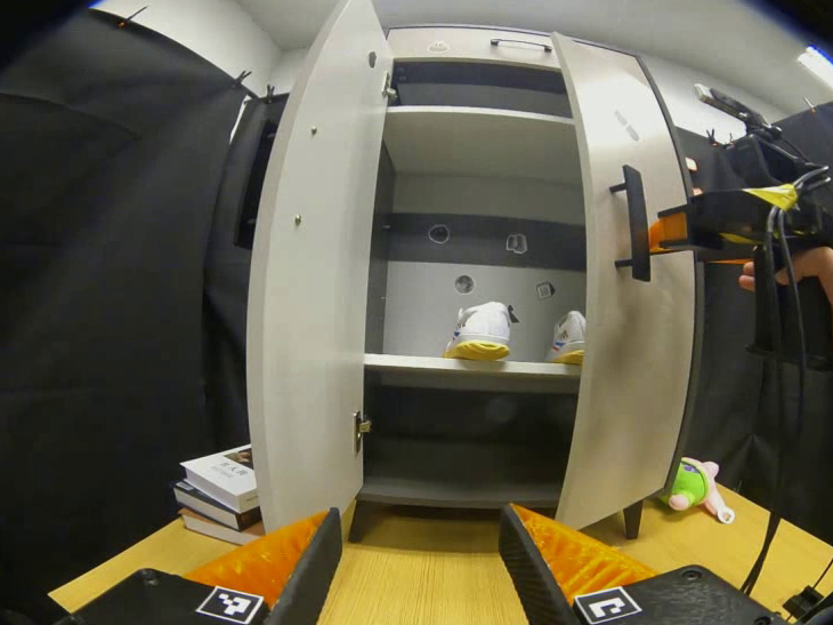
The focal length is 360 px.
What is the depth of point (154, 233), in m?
0.631
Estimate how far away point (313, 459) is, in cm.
33.2
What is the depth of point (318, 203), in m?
0.306
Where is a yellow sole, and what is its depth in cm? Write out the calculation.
Location: (472, 349)
Opposite edges: (450, 348), (508, 352)
Size in pixels = sqrt((508 - 450)^2 + (352 - 348)^2) = 58 px
True size ≈ 7.5 cm
Distance from the camera = focal length * true size / size in pixels = 360 * 7.5 / 58 = 46.6 cm
